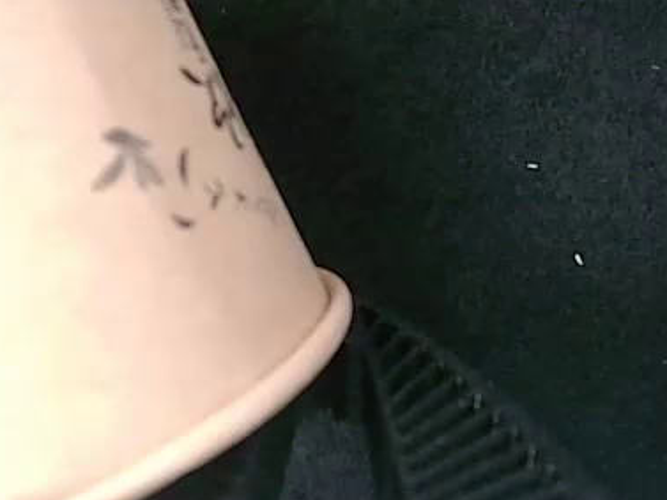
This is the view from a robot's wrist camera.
How big is the depth gap between pixel column 584, row 159 and pixel column 174, row 460? Report lengths in centimeters. Answer: Approx. 4.3 cm.
Tell me by how much pixel column 473, row 46 is farther from the camera than pixel column 243, row 347. Report lengths in centimeters. Answer: Approx. 3.0 cm.
Which is more close to camera, pixel column 653, row 423 or the printed cup at column 18, row 230? Answer: The printed cup at column 18, row 230.
Tell me how far into the scene pixel column 174, row 253 sits, measured from the camera. Report lengths in centimeters. Answer: Approx. 9.4 cm.
